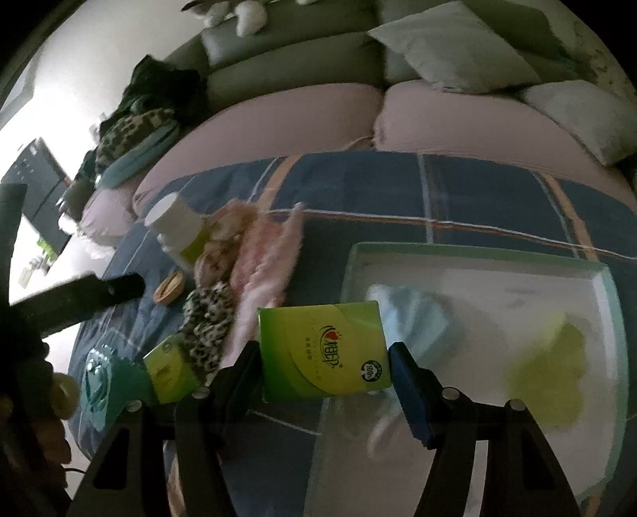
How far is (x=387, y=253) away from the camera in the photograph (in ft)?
0.67

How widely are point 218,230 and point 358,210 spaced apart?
6.04 inches

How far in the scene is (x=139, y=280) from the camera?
0.13 m

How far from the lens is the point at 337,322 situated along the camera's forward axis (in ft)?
0.37

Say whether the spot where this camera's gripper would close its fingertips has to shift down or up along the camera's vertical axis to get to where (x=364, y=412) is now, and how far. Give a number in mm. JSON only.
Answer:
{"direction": "down", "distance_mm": 60}

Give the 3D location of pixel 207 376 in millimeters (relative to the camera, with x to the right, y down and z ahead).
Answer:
(-102, 84, 188)

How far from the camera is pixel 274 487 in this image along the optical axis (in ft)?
0.46

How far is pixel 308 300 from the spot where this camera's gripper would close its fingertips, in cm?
9.4

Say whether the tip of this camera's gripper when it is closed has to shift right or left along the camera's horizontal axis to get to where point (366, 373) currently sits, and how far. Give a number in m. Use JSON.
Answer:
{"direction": "right", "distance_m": 0.019}

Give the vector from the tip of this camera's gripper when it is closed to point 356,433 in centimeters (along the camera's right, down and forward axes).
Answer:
(2.3, 7.5, 2.3)

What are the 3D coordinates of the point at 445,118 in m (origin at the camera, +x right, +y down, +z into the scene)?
(0.249, -0.330, 0.370)

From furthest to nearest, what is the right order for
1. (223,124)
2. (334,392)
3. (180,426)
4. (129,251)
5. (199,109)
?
(199,109), (223,124), (129,251), (334,392), (180,426)

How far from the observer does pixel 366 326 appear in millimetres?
115

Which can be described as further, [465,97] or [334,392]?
[465,97]

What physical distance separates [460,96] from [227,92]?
865mm

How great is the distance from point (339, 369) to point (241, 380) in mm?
44

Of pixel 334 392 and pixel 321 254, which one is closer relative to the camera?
pixel 334 392

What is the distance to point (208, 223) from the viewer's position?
0.776 ft

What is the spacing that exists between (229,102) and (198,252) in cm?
91.1

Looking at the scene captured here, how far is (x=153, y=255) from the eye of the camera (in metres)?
0.31

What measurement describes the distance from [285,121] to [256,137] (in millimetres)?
79

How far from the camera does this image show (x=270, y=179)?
1.109 feet

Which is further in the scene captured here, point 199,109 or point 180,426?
point 199,109

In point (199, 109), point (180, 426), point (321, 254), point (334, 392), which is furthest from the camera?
point (199, 109)

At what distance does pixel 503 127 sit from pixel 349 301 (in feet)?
1.63

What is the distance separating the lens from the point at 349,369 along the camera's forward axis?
10.6cm

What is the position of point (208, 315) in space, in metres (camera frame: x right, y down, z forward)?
(-0.099, 0.030, 0.195)
